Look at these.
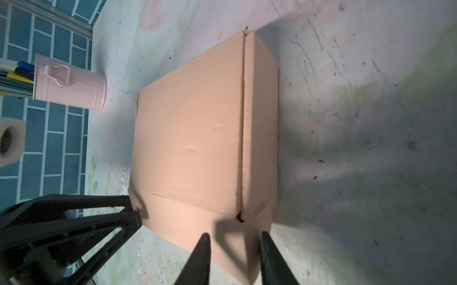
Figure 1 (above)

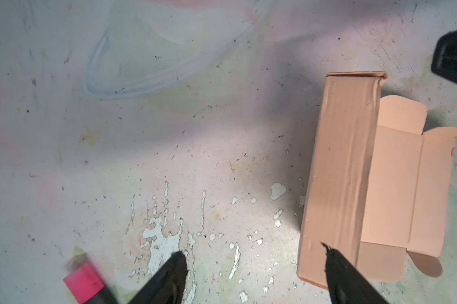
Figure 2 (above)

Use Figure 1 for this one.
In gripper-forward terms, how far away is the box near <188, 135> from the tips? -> roughly 4.5 centimetres
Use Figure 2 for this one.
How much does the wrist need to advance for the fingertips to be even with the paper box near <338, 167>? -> roughly 6.4 centimetres
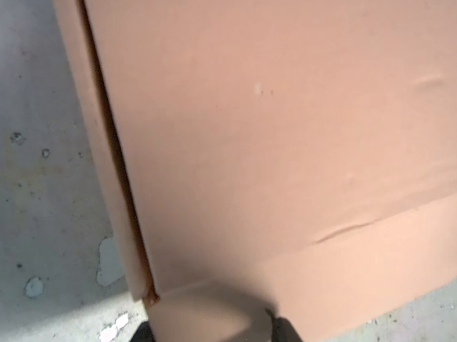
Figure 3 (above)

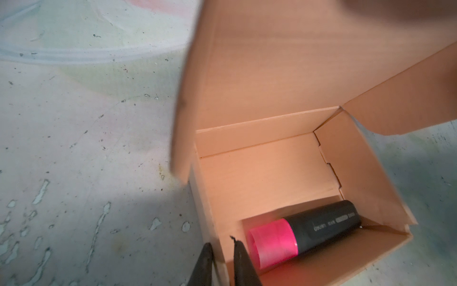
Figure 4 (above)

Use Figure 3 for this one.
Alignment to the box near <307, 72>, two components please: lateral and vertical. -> right 2.8 centimetres, up 6.7 centimetres
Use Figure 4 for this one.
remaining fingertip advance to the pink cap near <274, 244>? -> roughly 1.5 centimetres
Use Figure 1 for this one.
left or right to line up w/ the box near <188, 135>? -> left
